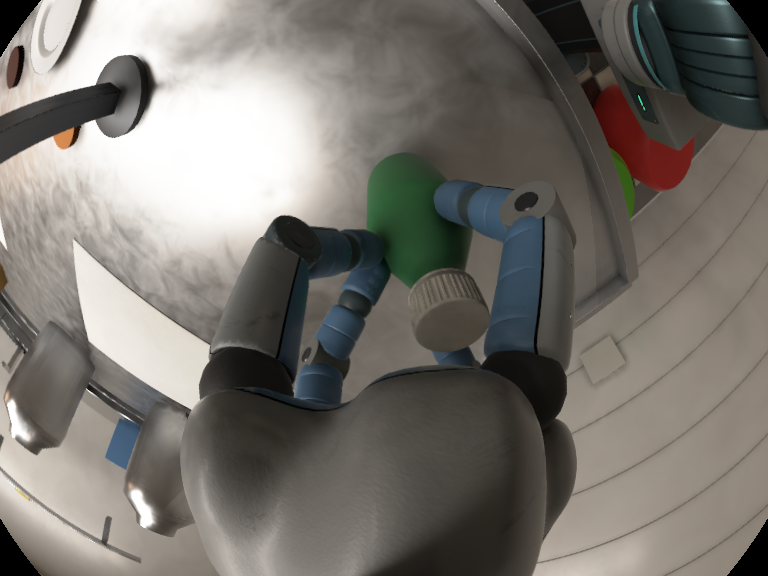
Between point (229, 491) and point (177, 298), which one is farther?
point (177, 298)

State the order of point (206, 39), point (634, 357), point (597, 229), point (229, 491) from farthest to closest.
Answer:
point (634, 357) → point (597, 229) → point (206, 39) → point (229, 491)

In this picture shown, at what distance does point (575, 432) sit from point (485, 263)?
1.200 m

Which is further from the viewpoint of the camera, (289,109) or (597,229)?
(597,229)

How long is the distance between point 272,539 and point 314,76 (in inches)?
12.49

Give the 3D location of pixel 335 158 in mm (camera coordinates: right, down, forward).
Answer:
(-53, -142, 269)

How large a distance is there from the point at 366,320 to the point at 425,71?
13.94 inches

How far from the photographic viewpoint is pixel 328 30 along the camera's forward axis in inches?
6.94

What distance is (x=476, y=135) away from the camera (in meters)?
0.251

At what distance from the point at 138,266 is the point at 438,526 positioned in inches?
22.08

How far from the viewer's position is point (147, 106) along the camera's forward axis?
0.628 feet

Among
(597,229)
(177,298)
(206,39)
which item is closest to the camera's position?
(206,39)

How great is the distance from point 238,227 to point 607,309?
164.6 cm

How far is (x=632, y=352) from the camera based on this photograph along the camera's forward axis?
35.41 inches

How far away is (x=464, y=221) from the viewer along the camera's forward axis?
0.110m

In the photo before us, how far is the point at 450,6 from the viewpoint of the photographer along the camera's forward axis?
0.515 ft

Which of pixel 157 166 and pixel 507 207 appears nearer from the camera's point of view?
pixel 507 207

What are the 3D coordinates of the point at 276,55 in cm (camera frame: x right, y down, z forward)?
(-11.0, -23.9, 18.8)

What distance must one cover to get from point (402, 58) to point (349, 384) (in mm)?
570

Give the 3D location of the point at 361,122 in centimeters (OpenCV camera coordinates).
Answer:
(-2.3, -17.2, 24.4)

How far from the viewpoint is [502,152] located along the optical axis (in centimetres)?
26.1

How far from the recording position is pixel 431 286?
104mm

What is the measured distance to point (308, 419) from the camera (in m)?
0.043
